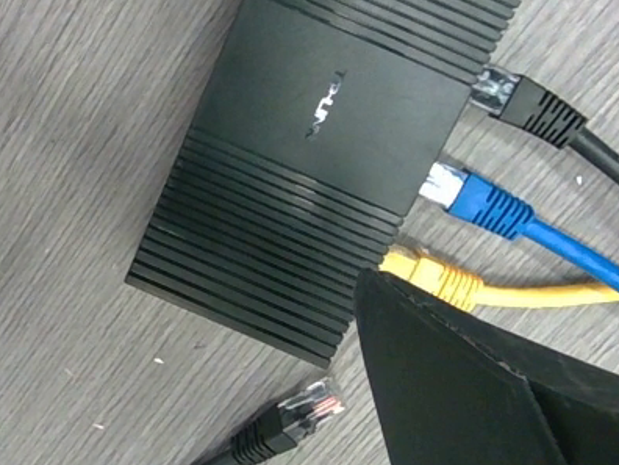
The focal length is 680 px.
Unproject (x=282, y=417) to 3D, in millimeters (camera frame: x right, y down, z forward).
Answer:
(-10, 61, 229)

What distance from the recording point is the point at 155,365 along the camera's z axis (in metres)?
0.230

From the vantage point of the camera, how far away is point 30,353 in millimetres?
225

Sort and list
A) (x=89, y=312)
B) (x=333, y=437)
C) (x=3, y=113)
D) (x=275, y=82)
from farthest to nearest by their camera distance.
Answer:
(x=333, y=437) → (x=89, y=312) → (x=3, y=113) → (x=275, y=82)

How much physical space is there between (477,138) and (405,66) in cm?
4.5

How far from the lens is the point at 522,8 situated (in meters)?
0.207

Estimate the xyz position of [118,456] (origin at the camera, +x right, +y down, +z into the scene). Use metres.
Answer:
(-0.069, 0.081, 0.239)

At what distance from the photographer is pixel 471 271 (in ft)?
0.753

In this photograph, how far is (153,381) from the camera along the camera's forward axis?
0.760 feet

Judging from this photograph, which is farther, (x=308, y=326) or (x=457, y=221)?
(x=457, y=221)

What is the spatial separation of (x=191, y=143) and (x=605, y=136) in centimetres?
12.4

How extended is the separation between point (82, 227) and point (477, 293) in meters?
0.125

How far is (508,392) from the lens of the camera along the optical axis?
0.092 m

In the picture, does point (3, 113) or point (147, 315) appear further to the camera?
point (147, 315)

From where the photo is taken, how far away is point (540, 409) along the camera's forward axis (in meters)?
0.085

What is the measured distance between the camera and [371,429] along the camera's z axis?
0.243 meters

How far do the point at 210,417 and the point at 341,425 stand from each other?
45 mm

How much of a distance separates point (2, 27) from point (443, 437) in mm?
169

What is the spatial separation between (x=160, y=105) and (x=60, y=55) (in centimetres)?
3.5

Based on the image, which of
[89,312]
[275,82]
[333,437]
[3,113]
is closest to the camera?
[275,82]

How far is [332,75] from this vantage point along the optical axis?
18.1 cm

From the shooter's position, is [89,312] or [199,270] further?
[89,312]

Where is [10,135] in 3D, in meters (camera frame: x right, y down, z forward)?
(-0.096, -0.031, 0.203)
